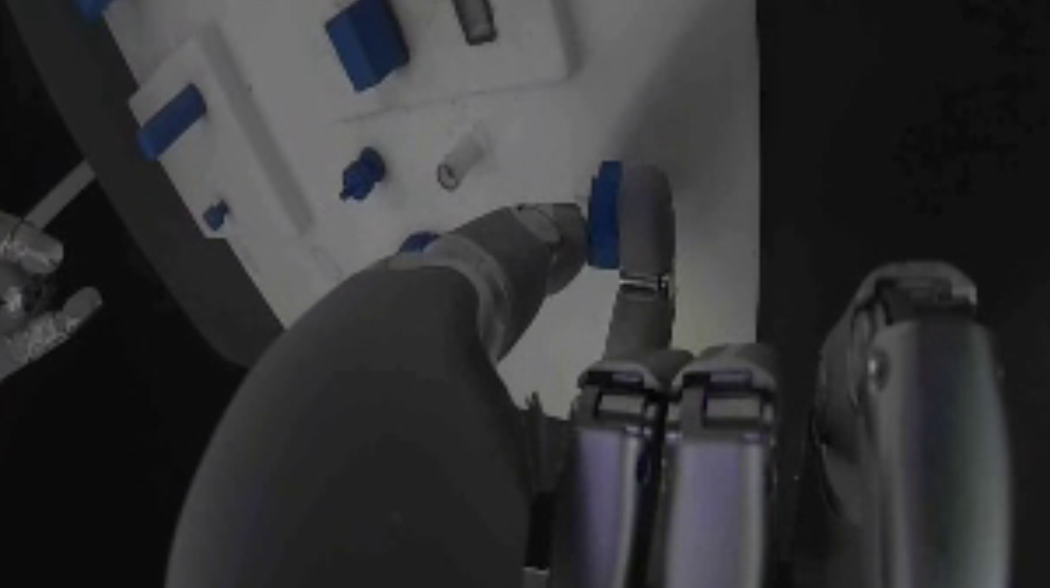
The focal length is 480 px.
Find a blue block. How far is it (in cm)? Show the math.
Position in the image: (369, 40)
Opposite edges: (352, 5), (387, 74)
Size in pixels = sqrt((387 - 352)**2 + (74 - 5)**2) = 77 px
Actual size ~ 2.1 cm
Depth = focal length * actual size / size in pixels = 480 * 2.1 / 77 = 13.1 cm
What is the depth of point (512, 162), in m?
0.170
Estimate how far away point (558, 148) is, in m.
0.157
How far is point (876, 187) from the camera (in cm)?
11.8
